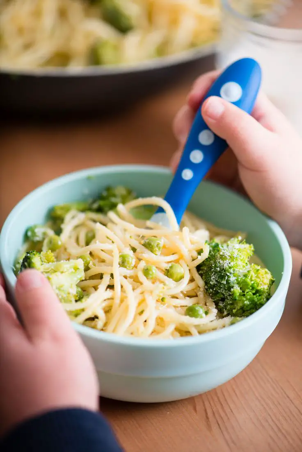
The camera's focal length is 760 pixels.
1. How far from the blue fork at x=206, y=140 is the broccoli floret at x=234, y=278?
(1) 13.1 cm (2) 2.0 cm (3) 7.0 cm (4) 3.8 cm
3
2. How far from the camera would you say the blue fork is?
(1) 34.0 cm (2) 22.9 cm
1
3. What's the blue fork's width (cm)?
1.8 cm
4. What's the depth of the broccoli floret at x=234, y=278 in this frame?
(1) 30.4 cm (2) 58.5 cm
1
